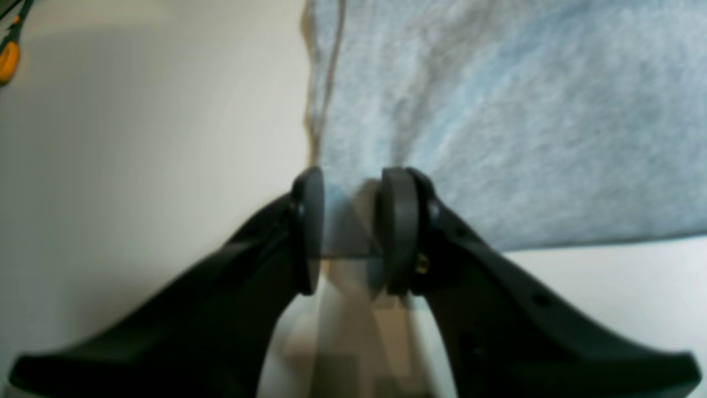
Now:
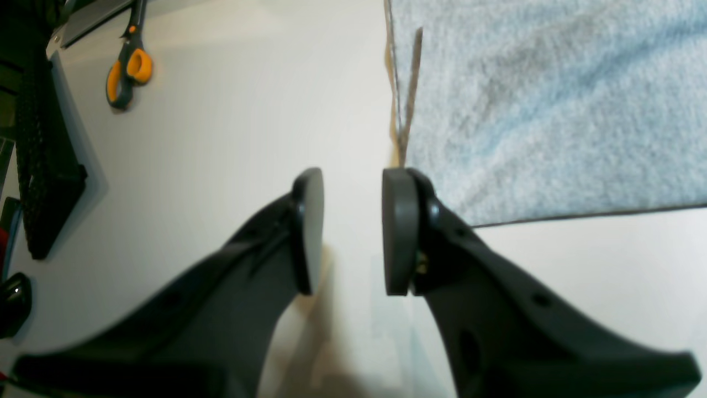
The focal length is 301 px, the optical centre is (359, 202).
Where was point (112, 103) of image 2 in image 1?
out of view
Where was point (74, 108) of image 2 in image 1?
out of view
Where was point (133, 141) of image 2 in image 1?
out of view
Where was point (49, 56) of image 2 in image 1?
out of view
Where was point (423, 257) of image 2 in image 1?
on the gripper
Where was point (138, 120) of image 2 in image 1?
out of view
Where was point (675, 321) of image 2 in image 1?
out of view
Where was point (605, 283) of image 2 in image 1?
out of view
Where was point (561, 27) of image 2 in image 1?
out of view
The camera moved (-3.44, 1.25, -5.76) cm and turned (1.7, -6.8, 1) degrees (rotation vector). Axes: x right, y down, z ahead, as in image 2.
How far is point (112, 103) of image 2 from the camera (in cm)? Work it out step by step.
In image 1: out of view, so can't triangulate
Depth by eye ≈ 35.0 cm
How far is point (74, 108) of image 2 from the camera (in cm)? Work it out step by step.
In image 1: out of view, so can't triangulate
Depth by eye ≈ 42.0 cm
